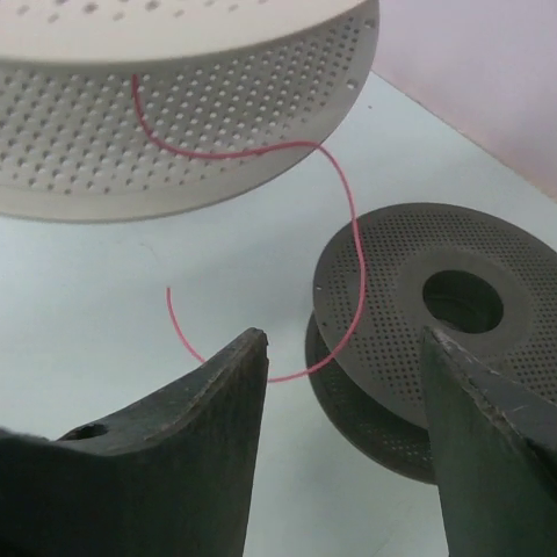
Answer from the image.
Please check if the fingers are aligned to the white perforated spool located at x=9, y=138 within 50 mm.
No
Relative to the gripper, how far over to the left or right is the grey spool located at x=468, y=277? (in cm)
Right by 8.7 cm
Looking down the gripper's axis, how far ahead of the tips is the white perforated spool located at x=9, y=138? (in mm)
27 mm
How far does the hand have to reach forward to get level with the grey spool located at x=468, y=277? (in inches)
5.5 in
